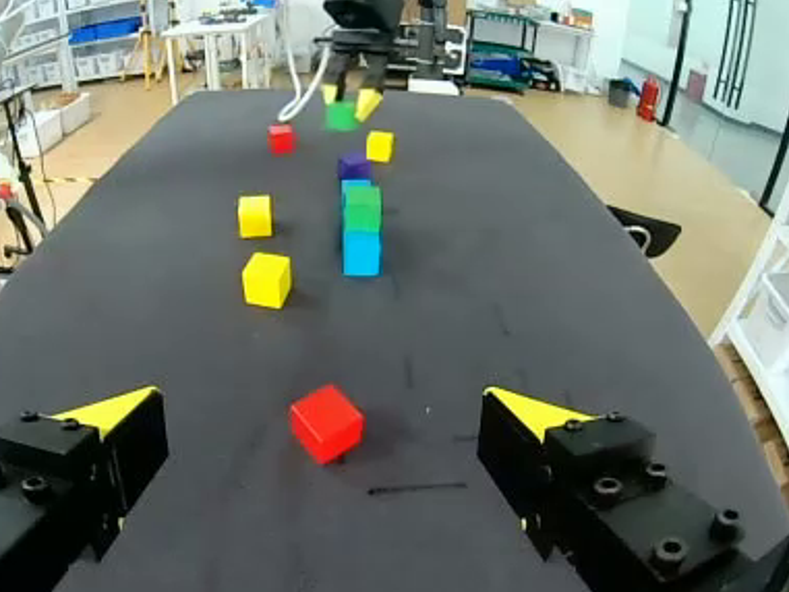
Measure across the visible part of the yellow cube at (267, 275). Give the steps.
Actual span ≈ 4.3 cm
Opposite edges: (267, 253), (267, 307)
Apparent span = 307 - 253 = 54 px
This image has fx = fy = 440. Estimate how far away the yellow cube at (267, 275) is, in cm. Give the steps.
Depth = focal length · actual span / apparent span = 440 · 4.3 / 54 = 35.0 cm
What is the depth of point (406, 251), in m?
0.41
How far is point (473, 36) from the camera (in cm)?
385.2
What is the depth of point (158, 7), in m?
3.80
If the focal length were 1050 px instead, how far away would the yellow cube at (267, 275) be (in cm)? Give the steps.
Depth = focal length · actual span / apparent span = 1050 · 4.3 / 54 = 83.6 cm
